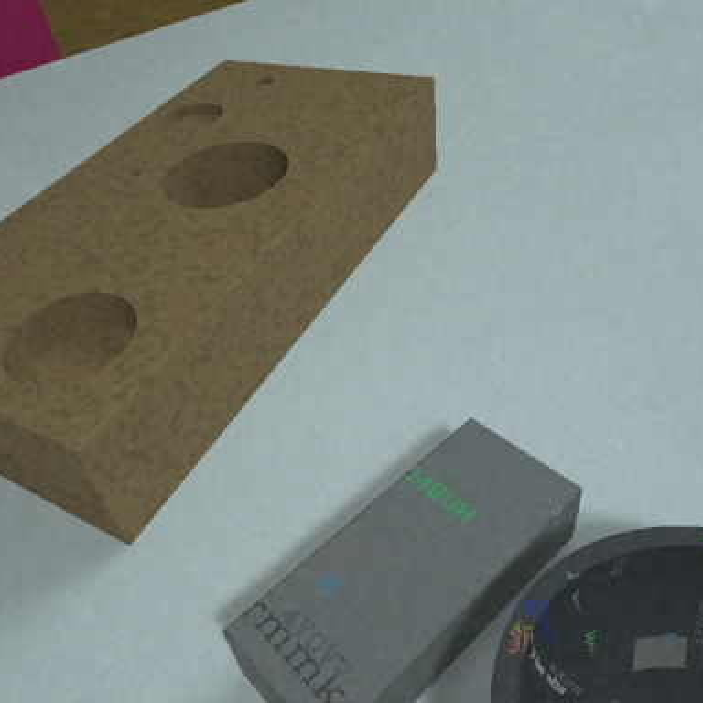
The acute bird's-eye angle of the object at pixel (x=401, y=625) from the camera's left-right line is 44°.
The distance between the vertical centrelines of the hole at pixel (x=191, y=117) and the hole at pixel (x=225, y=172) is 5 centimeters.
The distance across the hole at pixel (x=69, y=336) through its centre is 4 centimeters.
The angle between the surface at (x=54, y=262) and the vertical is 90°.
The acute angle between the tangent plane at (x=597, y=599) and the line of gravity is 15°.
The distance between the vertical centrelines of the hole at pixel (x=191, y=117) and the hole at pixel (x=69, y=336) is 13 centimeters.
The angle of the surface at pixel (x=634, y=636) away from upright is 33°.
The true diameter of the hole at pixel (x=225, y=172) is 5 centimeters.
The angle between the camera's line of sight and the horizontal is 43°.
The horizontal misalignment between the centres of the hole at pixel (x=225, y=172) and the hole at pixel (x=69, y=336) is 9 centimeters.
